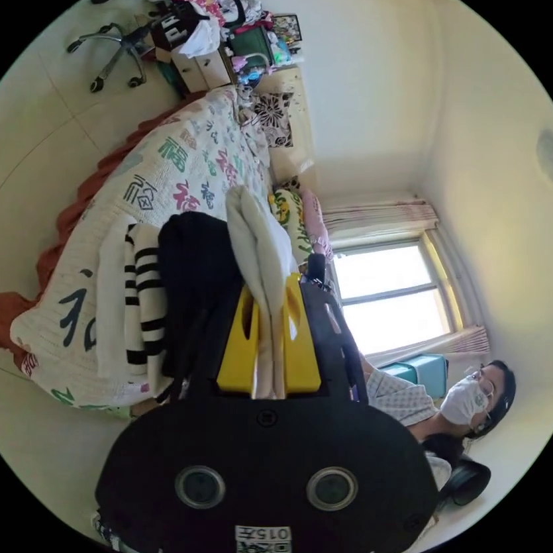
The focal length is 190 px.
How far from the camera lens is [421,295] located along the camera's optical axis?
240.1cm

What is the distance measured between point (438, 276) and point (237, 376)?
3589 mm

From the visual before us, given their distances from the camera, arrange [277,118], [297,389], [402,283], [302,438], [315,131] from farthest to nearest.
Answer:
[402,283], [315,131], [277,118], [297,389], [302,438]

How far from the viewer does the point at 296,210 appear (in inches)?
89.99

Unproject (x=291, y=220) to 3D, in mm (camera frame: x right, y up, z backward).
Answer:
(181, 682, -2221)

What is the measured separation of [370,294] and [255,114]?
284.9cm

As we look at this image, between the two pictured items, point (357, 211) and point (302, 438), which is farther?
point (357, 211)

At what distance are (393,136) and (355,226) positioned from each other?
160.1 cm

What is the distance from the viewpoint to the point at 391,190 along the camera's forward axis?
2864 mm

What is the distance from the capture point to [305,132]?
6.630 feet

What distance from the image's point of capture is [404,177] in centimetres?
256.3

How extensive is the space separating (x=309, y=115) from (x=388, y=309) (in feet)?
9.69

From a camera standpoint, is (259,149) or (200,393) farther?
(259,149)

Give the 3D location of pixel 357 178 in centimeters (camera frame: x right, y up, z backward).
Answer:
(140.0, 166.1, -273.9)

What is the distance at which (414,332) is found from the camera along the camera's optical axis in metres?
2.20

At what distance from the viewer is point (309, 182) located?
2.69 m

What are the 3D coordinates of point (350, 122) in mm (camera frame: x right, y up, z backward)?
(1014, 2088, -1885)

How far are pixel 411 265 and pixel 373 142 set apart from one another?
206.8 cm

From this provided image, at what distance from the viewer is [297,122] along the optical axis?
1.87 metres

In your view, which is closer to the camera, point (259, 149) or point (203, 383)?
point (203, 383)

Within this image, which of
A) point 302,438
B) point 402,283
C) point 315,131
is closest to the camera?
point 302,438

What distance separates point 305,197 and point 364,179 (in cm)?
123.4

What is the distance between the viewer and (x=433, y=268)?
8.225 ft
